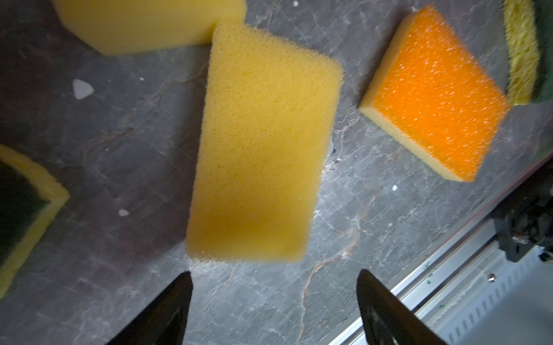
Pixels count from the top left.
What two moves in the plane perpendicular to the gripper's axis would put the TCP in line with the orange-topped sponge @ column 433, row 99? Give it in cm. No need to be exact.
The sideways and vertical offset from the gripper's axis to the orange-topped sponge @ column 433, row 99 is 11 centimetres right and 7 centimetres up.

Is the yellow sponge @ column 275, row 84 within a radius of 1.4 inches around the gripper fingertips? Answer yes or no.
No.

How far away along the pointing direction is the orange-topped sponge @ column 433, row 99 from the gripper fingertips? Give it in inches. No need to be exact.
Projected onto the approach axis, the distance from the fingertips to the orange-topped sponge @ column 433, row 99 comes to 3 inches.

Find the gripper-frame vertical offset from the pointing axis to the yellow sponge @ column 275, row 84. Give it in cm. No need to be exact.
In the tool frame, the vertical correction needed to align with the yellow sponge @ column 275, row 84 is 8 centimetres up.

